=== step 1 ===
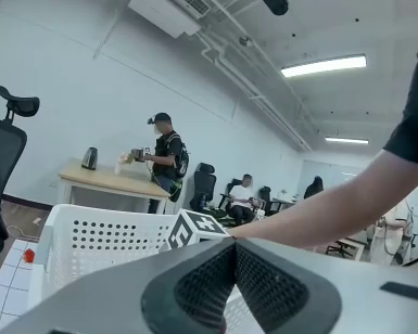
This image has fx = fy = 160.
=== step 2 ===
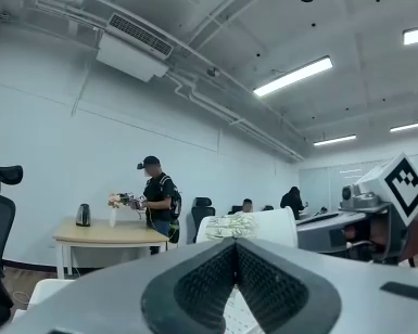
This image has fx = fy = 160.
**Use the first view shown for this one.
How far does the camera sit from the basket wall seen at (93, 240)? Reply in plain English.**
The range from the camera to the basket wall seen at (93, 240) is 0.3 metres.

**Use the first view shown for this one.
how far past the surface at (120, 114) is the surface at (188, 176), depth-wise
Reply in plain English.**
How much farther the surface at (188, 176) is than the surface at (120, 114) from the camera: 0.8 metres.

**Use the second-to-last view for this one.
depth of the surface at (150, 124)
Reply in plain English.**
From the lens, the surface at (150, 124) is about 2.3 metres away.

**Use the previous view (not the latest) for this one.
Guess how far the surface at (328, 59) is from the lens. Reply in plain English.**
The estimated depth of the surface at (328, 59) from the camera is 1.5 metres.

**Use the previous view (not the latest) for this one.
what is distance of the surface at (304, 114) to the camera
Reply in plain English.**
The surface at (304, 114) appears at a camera distance of 4.4 metres.

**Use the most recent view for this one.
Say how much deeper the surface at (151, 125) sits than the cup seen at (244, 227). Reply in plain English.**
The depth gap between the cup seen at (244, 227) and the farther surface at (151, 125) is 2.5 metres.

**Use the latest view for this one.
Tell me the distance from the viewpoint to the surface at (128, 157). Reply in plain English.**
From the look of it, the surface at (128, 157) is 2.4 metres from the camera.

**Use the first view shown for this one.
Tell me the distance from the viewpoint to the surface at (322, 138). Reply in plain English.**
In camera coordinates, the surface at (322, 138) has a depth of 5.1 metres.

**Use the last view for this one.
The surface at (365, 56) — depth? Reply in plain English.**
The surface at (365, 56) is at a depth of 1.8 metres.

